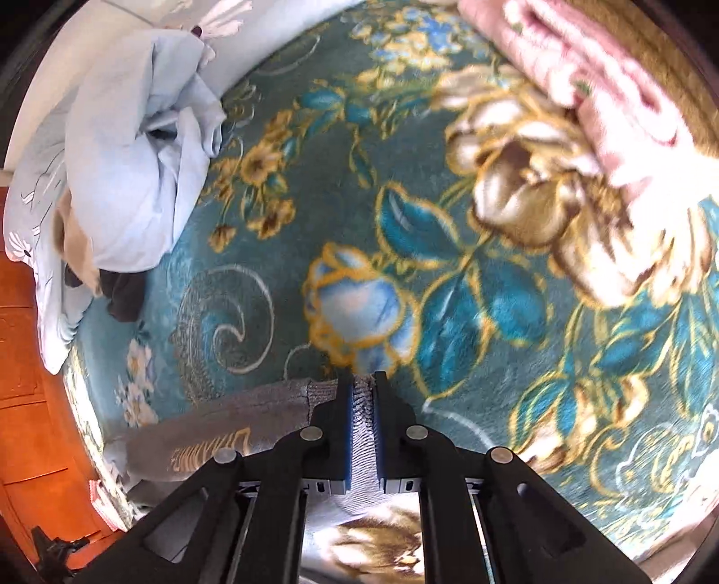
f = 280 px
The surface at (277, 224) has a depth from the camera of 0.189 metres.
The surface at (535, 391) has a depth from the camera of 0.128 metres.
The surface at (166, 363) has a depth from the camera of 0.251 metres.
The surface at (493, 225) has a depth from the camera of 0.137 metres.
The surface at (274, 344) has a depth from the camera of 0.192 metres.
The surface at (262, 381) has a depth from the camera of 0.197 metres.
